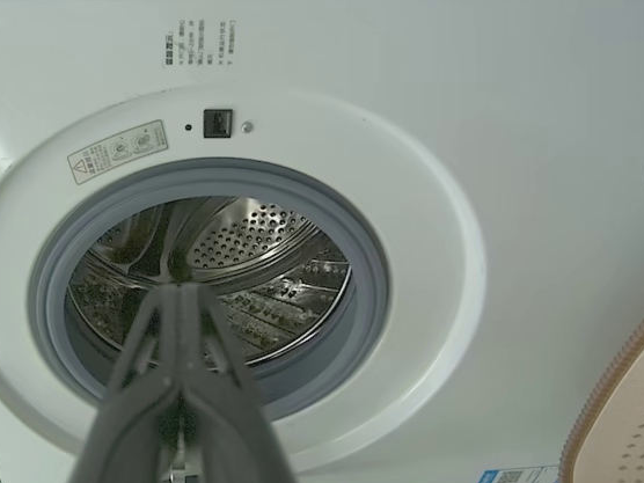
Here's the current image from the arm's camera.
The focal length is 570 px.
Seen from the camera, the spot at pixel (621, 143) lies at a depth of 0.511 m.
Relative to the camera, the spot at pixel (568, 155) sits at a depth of 0.504 m.
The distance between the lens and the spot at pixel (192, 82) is 0.394 m.
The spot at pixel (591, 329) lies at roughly 0.631 m from the camera.
